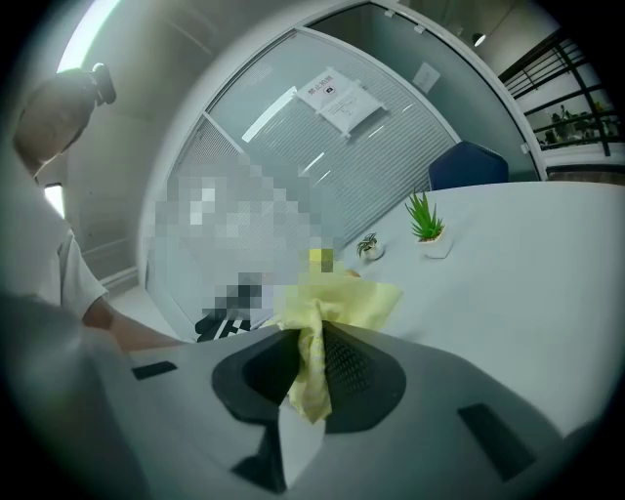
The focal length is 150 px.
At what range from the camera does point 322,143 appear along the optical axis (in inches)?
31.13

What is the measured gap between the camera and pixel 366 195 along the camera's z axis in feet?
2.682

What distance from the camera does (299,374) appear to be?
0.306ft

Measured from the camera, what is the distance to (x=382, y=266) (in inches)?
15.06

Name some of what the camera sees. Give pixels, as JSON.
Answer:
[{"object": "yellow cloth", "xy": [337, 301]}]

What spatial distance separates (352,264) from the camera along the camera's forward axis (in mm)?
574

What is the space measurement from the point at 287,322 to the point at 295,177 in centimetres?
94.1

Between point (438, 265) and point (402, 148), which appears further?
point (402, 148)

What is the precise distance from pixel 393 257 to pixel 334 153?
733 millimetres

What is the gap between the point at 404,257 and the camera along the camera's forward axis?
328 millimetres

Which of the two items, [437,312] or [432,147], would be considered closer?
[437,312]

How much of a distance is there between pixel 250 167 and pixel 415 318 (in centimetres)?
116.6

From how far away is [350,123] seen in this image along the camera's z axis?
709mm

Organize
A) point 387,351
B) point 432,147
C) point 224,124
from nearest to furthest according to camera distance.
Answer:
point 387,351, point 432,147, point 224,124

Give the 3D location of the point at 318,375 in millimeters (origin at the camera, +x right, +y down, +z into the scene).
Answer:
(6, 92, 86)

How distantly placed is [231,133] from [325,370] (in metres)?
1.402

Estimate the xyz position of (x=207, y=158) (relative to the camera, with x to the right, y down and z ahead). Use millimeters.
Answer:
(-867, -754, 982)

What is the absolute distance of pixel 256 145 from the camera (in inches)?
34.57
